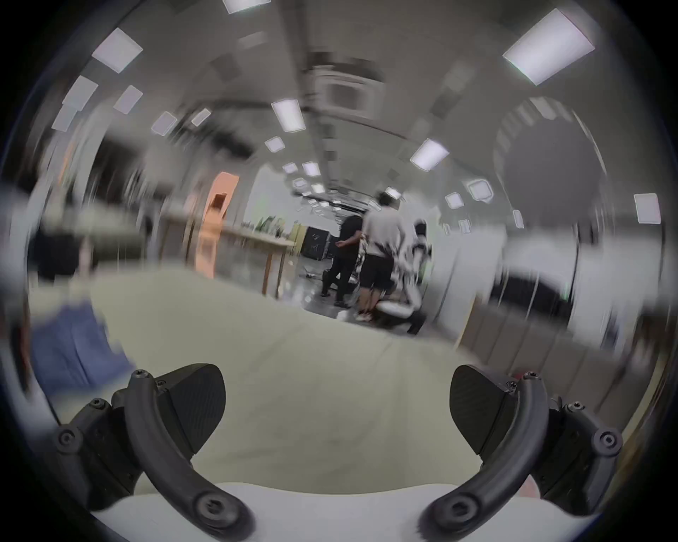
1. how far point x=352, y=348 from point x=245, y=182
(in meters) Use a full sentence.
The actual distance between point x=352, y=348 and point x=245, y=182 is close to 7.385 m.
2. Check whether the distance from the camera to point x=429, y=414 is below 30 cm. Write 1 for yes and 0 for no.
0
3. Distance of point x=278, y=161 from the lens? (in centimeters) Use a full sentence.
The camera is separated from point x=278, y=161 by 762.1 cm.
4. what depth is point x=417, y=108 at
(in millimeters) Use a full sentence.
The distance between the lens and point x=417, y=108 is 3639 mm.
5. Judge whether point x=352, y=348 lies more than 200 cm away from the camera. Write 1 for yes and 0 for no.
0
